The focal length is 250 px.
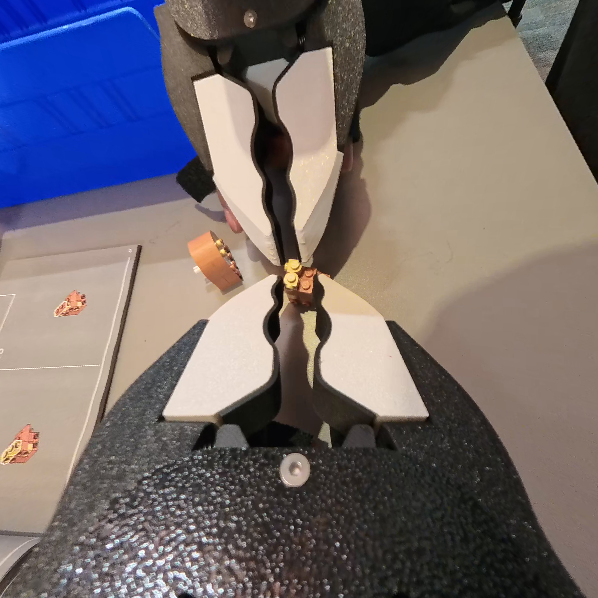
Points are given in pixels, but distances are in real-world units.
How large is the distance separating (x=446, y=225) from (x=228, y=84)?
0.150 m

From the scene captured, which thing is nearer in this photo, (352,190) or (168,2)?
(168,2)

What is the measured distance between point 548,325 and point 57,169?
36.7 centimetres

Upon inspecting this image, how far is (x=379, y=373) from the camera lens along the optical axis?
0.241ft

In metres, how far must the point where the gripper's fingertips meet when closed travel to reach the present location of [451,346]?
0.095

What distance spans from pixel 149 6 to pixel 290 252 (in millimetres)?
314

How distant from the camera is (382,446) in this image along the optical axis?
63 millimetres

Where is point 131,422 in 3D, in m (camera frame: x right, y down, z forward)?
(-0.041, 0.030, 0.061)

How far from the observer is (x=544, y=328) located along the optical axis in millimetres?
137

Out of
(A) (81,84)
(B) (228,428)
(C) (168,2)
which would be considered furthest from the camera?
(A) (81,84)

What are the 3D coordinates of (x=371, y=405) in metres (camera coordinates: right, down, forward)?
(0.019, 0.028, 0.065)

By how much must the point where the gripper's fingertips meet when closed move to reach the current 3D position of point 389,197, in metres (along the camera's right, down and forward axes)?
(0.067, -0.064, 0.040)

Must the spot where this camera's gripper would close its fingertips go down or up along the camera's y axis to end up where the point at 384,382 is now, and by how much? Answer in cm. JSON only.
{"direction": "down", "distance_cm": 3.4}

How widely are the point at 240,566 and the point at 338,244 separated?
16.4cm

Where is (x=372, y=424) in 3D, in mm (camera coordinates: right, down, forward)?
(18, 31, 63)

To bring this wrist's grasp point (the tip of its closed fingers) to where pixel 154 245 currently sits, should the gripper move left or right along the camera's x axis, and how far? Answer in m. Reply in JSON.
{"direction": "left", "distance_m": 0.116}

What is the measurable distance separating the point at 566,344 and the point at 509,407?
0.047 metres

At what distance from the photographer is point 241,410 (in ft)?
0.214

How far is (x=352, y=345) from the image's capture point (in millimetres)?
83

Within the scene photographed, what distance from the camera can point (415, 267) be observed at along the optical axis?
161mm

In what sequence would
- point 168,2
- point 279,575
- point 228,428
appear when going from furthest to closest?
point 168,2 > point 228,428 > point 279,575

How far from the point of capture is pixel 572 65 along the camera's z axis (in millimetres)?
178

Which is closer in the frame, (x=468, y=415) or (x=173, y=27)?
(x=468, y=415)

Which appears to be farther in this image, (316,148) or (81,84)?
(81,84)

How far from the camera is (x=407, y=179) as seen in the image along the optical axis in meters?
0.186

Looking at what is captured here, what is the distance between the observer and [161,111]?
0.561 ft

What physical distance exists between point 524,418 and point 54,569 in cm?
17.4
